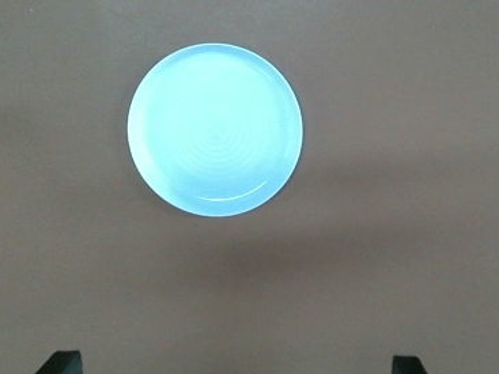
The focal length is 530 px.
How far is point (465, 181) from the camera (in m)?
0.60
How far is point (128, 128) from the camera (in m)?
0.56
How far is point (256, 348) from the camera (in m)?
0.63
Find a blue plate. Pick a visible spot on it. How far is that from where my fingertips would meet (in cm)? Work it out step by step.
Where the fingertips would meet: at (242, 367), depth ≈ 16.4 cm
Blue plate: at (214, 113), depth ≈ 56.7 cm
Ahead = object depth - fingertip depth = 56.7 - 16.4 = 40.3 cm
Right of the fingertips ≈ -5.6 cm
Down from the fingertips ≈ -12.7 cm
Straight-line distance = sqrt(ahead^2 + right^2 + down^2) = sqrt(40.3^2 + (-5.6)^2 + (-12.7)^2) = 42.6 cm
